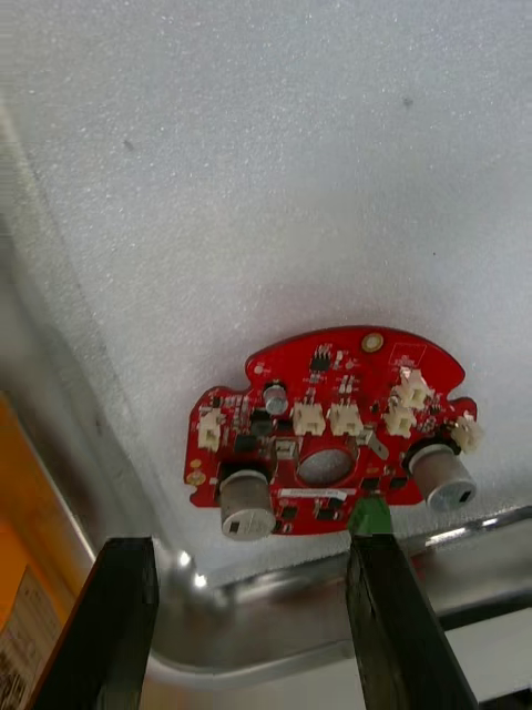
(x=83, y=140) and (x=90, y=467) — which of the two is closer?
(x=83, y=140)

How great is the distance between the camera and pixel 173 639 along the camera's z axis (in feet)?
0.476

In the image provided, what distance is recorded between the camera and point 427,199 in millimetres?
120

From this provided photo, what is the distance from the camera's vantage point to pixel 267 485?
138 millimetres

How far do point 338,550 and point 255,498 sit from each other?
0.199 ft

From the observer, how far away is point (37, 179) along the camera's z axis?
106 millimetres

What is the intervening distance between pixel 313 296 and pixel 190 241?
38 mm

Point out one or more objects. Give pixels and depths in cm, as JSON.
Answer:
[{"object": "shiny rectangular metal tray", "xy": [67, 422], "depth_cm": 12.0}]

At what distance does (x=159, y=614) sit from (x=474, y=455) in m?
0.124

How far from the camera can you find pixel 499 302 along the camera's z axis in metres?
0.135

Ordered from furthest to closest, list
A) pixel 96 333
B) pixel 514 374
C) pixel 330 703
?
pixel 330 703
pixel 514 374
pixel 96 333

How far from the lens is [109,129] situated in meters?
0.104

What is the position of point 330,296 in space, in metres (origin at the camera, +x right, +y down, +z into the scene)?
(0.022, -0.014, 0.127)

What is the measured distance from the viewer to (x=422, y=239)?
12.4cm

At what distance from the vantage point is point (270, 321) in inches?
5.01

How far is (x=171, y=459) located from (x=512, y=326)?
117 mm

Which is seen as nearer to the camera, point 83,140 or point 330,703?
point 83,140

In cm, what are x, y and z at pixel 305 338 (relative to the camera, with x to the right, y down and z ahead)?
(1.3, -0.1, 11.4)
